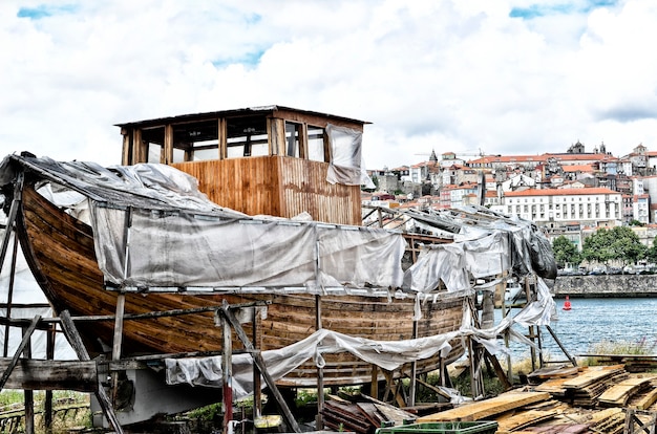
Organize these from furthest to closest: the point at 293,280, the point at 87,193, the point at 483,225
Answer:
the point at 483,225 > the point at 293,280 > the point at 87,193

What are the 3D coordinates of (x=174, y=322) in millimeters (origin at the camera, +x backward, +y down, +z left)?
(-13125, 1627, 2372)

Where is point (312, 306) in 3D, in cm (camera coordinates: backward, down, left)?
(-1467, 155, 28)

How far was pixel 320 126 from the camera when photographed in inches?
651

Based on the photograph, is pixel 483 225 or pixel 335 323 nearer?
pixel 335 323

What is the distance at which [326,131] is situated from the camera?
54.4 feet

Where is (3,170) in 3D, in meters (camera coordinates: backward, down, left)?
(-11.71, -0.64, 4.47)

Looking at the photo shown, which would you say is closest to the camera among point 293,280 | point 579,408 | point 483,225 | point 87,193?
point 87,193

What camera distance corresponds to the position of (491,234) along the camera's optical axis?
2031 cm

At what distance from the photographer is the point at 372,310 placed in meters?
16.0

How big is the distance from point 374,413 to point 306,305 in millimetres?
2291

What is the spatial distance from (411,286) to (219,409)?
5.06 meters

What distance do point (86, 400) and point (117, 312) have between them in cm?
922

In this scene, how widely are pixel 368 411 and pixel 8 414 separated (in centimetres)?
694

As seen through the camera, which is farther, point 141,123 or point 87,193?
point 141,123

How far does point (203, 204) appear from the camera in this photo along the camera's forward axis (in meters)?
13.6

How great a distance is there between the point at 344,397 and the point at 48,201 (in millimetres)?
6725

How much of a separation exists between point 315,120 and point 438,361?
652 centimetres

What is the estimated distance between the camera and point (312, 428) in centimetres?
1412

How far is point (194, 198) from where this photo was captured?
544 inches

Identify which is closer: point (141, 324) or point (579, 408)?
point (141, 324)

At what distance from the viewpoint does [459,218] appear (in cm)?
2461

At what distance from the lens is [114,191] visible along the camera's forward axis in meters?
12.4
